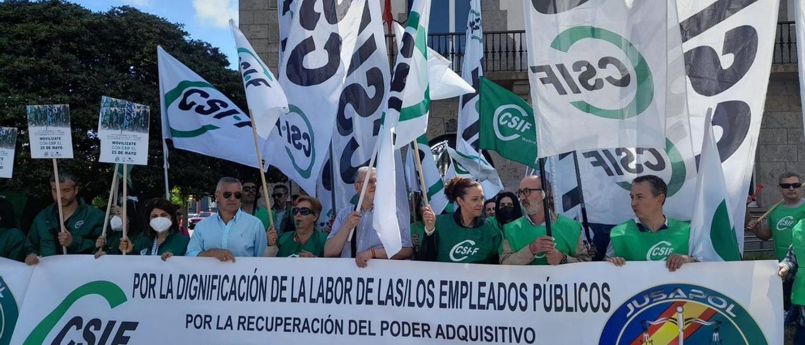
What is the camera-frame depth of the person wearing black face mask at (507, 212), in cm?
602.0
